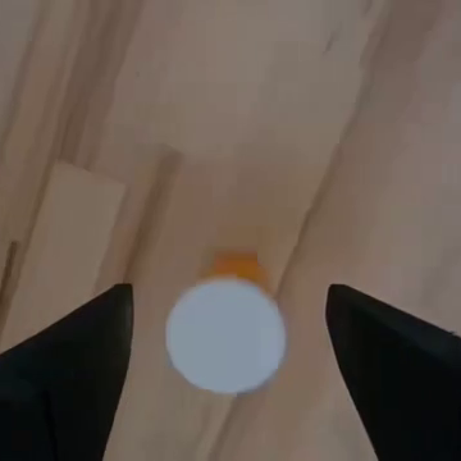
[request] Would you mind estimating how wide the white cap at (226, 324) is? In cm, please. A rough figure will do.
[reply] 4 centimeters.
